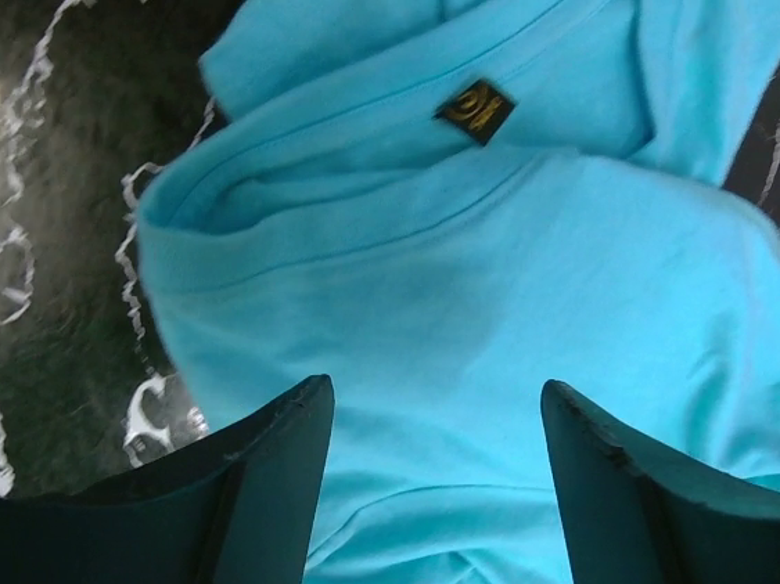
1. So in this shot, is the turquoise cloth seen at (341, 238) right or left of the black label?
Left
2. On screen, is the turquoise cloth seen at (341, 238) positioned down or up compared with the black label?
Down
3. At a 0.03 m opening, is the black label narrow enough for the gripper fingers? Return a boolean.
True
